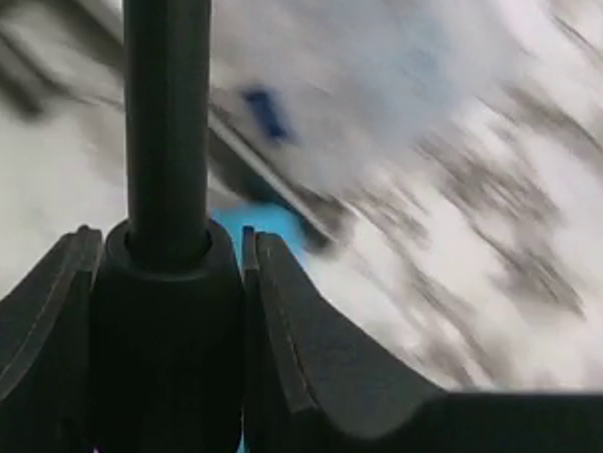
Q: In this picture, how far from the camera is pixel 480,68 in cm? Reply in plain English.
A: The z-distance from the camera to pixel 480,68 is 43.3 centimetres.
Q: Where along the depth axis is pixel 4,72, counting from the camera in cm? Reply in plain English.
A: Looking through the camera, pixel 4,72 is about 27.9 centimetres away.
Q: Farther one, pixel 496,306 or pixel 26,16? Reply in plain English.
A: In terms of distance to the camera, between pixel 496,306 and pixel 26,16 the larger belongs to pixel 496,306.
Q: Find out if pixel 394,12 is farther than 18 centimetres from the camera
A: yes
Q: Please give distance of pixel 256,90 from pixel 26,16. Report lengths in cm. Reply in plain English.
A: The real-world distance between pixel 256,90 and pixel 26,16 is approximately 9.7 centimetres.
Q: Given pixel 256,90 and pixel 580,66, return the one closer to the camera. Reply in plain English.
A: Between pixel 256,90 and pixel 580,66, the one that comes first in depth is pixel 256,90.
